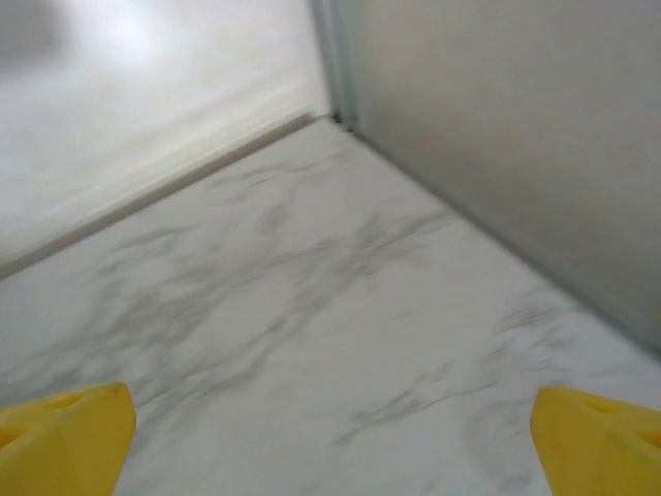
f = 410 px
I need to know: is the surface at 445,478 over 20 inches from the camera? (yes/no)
No.

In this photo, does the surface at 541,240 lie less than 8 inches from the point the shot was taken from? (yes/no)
No.

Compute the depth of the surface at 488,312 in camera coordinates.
Approximately 12.3 inches.

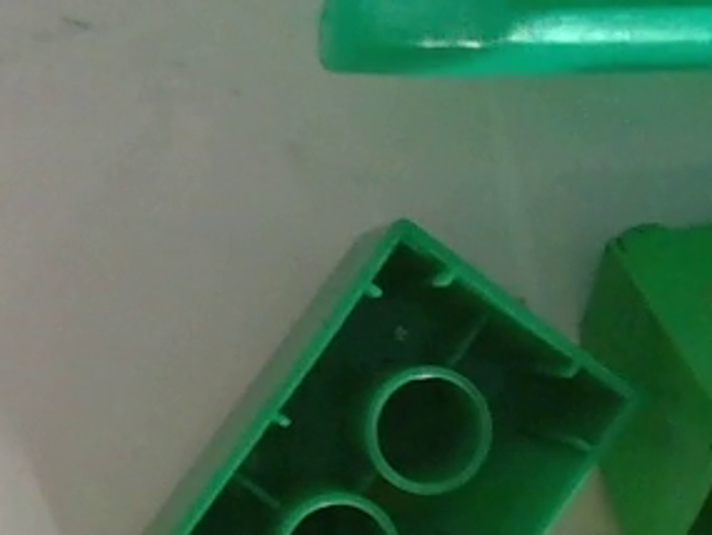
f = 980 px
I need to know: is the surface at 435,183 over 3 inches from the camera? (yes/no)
Yes.

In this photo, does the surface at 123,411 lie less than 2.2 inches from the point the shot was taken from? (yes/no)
No.

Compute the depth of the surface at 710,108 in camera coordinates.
Approximately 5.3 inches.

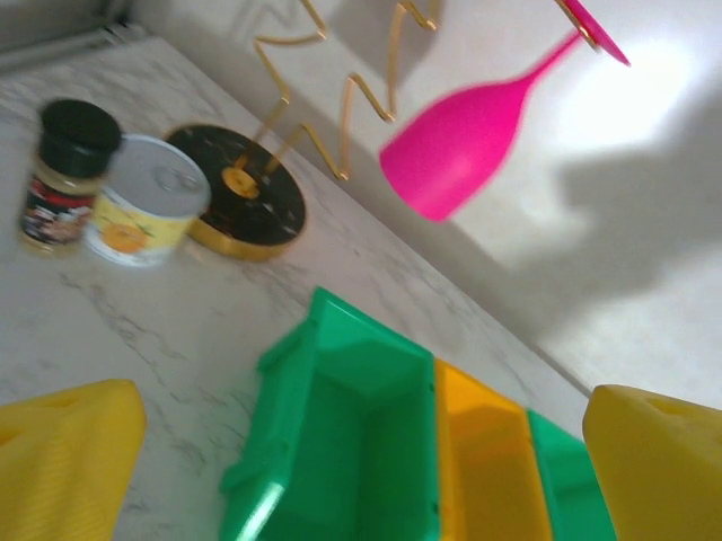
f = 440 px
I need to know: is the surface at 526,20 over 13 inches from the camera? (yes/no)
Yes.

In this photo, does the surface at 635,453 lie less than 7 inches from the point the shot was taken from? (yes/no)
Yes.

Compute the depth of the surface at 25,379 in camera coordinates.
Approximately 9.7 inches.

